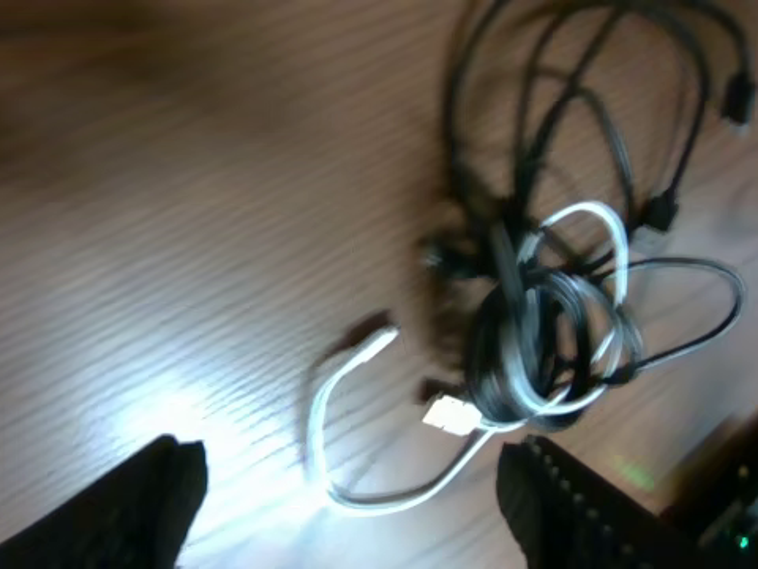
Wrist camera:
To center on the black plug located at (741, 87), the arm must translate right.
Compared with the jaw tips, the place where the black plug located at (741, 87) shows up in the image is higher.
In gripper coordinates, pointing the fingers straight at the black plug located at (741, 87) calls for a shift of 21.8 centimeters to the right and 4.6 centimeters up.
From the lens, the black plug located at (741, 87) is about 28.5 centimeters away.
